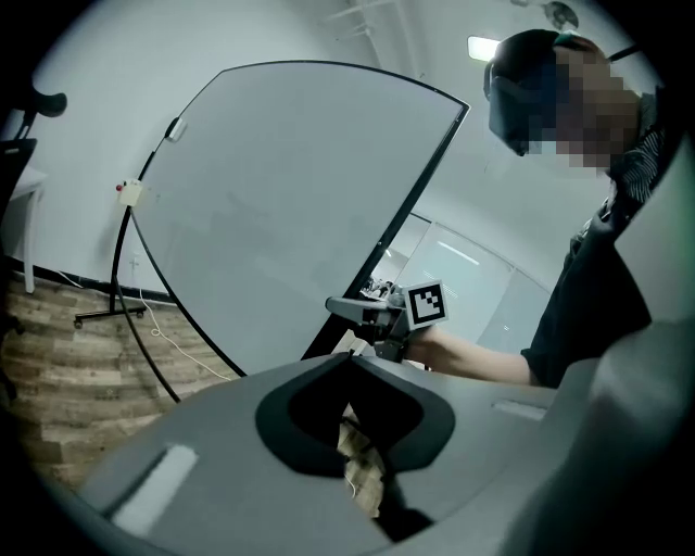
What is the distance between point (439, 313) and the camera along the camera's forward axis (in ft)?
0.72

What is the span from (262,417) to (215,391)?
2.8 cm

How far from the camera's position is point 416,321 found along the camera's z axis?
219 mm

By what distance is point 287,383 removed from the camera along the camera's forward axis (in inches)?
2.70

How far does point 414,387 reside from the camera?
0.07 m

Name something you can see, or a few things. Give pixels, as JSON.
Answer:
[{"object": "whiteboard", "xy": [282, 206]}]

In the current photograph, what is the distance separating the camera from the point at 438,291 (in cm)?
22.2

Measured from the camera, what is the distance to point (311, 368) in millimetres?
85

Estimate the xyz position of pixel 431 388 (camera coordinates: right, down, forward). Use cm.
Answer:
(3.8, 5.1, 6.2)

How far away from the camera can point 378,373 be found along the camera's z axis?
8.4 cm

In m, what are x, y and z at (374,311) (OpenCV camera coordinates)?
(0.040, 0.051, 0.246)

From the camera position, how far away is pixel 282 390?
0.06m

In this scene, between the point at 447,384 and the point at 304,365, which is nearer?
the point at 447,384

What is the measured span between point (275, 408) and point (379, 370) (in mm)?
59

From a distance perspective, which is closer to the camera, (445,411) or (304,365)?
(445,411)

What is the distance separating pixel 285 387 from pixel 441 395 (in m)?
0.07

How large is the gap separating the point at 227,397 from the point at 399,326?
0.23 meters
